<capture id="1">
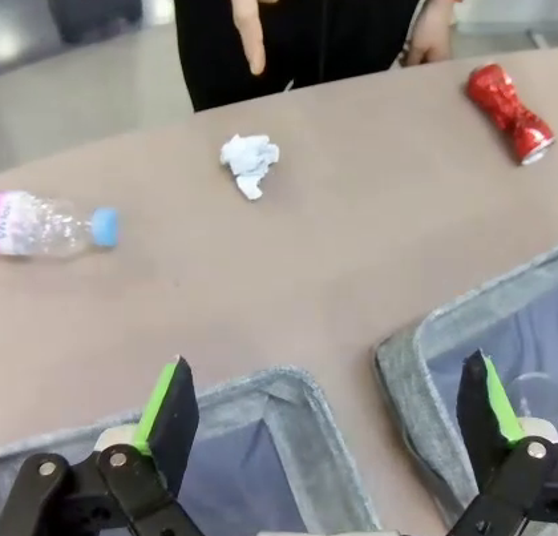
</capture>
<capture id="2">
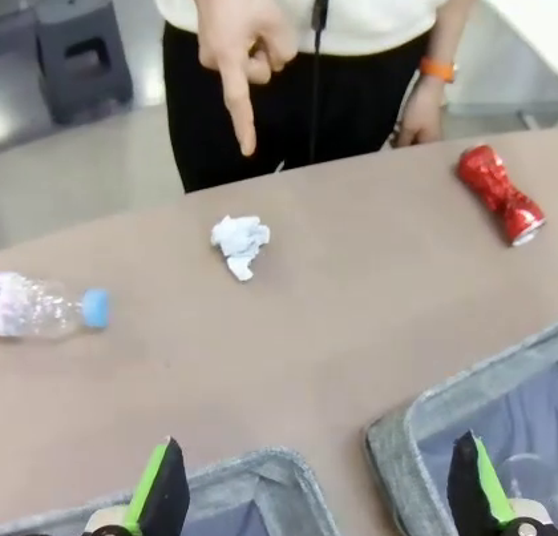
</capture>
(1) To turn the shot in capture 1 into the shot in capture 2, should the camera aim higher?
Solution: yes
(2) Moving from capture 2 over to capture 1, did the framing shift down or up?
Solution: down
